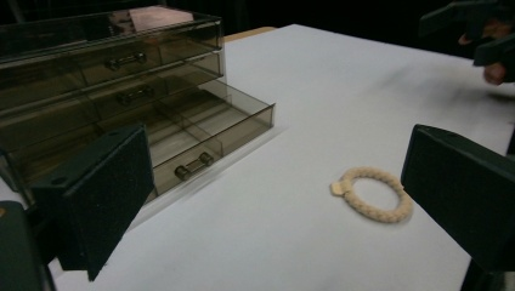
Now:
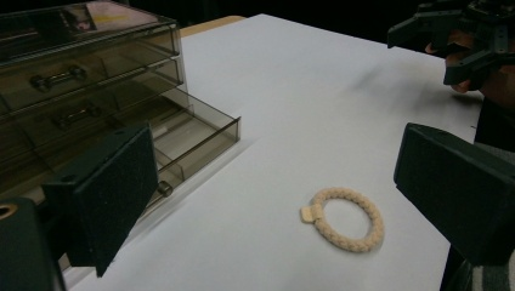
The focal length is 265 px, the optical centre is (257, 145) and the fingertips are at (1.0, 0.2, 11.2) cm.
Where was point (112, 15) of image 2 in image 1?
[164, 15]
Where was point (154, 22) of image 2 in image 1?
[201, 20]
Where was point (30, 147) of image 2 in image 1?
[95, 120]
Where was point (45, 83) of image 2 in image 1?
[115, 63]
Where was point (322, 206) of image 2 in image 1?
[351, 182]
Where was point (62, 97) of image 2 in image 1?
[123, 79]
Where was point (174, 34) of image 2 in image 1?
[219, 30]
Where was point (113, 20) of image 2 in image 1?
[166, 18]
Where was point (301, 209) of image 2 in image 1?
[331, 184]
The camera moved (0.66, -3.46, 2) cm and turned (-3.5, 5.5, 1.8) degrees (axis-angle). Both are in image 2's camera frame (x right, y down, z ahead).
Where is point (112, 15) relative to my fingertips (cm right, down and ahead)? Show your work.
Match in image 1: (164, 15)
Lens distortion: small
Without the rotation = (164, 15) rotated by (3.5, -5.5, -1.8) degrees = (126, -8)
Disparity in y = -8 - 15 = -23 px
Pixels from centre = -8 - 145 = -153 px
Depth = (focal length × move down - pixels from centre × move ahead) / disparity = (265 × (-3.46) - (-153) × 2) / (-23) = (-916.9 - (-306)) / (-23) = -610.9 / (-23) = 26.6 cm
Right of the camera ≈ -14.8 cm
Down from the camera ≈ -13.3 cm
From the fingertips = (right, down, depth) - fingertips = (-14.8, -13.3, 26.6) - (1.0, 0.2, 11.2) = (-15.8, -13.5, 15.4) cm
Would the fingertips close on that exact spot? no
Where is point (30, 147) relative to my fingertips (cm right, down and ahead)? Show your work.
Match in image 1: (95, 120)
Lens distortion: small
Without the rotation = (95, 120) rotated by (3.5, -5.5, -1.8) degrees = (55, 107)
Disparity in y = 107 - 147 = -40 px
Pixels from centre = 107 - 145 = -38 px
Depth = (focal length × move down - pixels from centre × move ahead) / disparity = (265 × (-3.46) - (-38) × 2) / (-40) = (-916.9 - (-76)) / (-40) = -840.9 / (-40) = 21.0 cm
Right of the camera ≈ -18.2 cm
Down from the camera ≈ 0.1 cm
From the fingertips = (right, down, depth) - fingertips = (-18.2, 0.1, 21.0) - (1.0, 0.2, 11.2) = (-19.2, -0.1, 9.8) cm
Would the fingertips close on that exact spot? no
